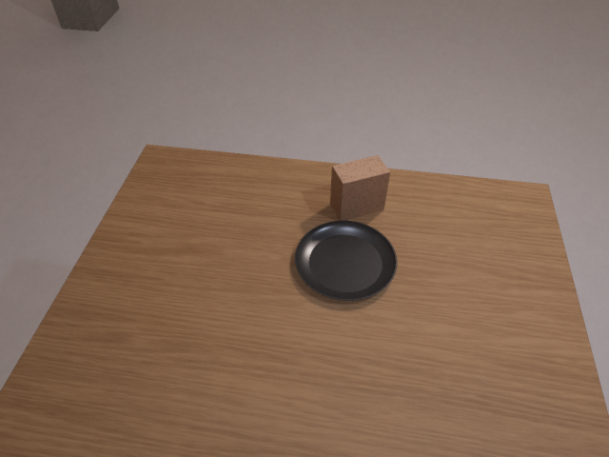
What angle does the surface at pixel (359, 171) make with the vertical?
90°
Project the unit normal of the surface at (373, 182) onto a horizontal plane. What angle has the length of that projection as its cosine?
0°
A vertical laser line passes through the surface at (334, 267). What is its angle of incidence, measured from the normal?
0°
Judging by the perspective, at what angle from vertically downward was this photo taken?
42°
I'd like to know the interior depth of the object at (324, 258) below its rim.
11 millimeters
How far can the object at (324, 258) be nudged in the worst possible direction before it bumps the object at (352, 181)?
8 millimeters
